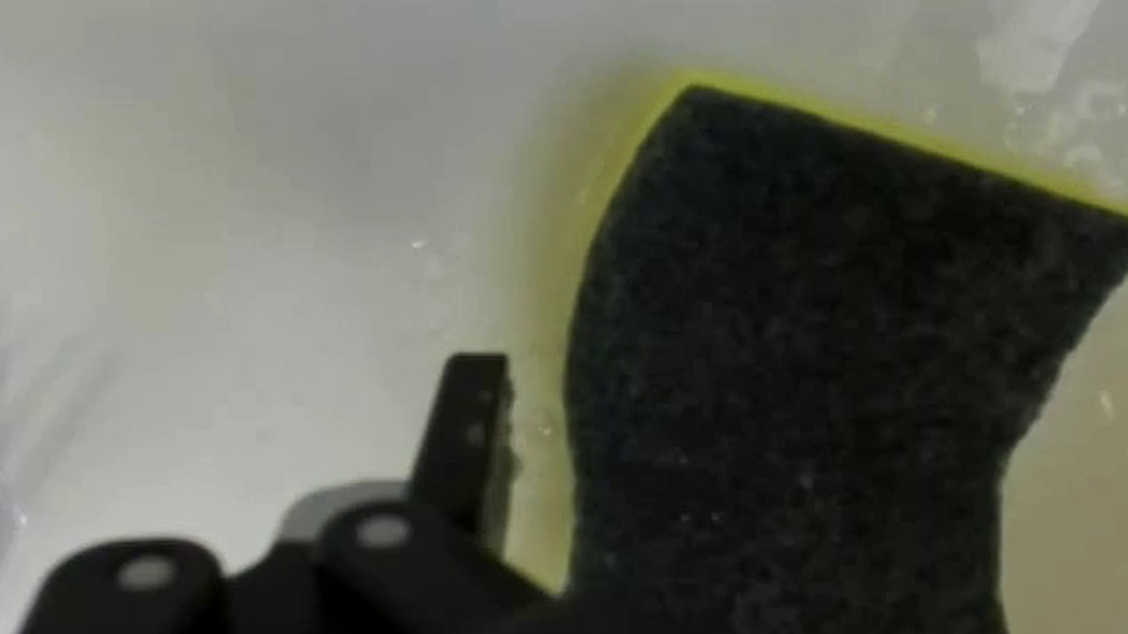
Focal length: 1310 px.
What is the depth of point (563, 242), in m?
0.200
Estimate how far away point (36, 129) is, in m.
0.192
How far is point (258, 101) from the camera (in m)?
0.193
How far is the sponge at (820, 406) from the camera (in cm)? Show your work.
True size ~ 7.3 cm
Opposite edges: (571, 322), (1003, 468)
Size in the image = sqrt((1003 - 571)**2 + (468 - 322)**2) = 456 px
Depth = focal length * true size / size in the image = 1310 * 7.3 / 456 = 21.0 cm
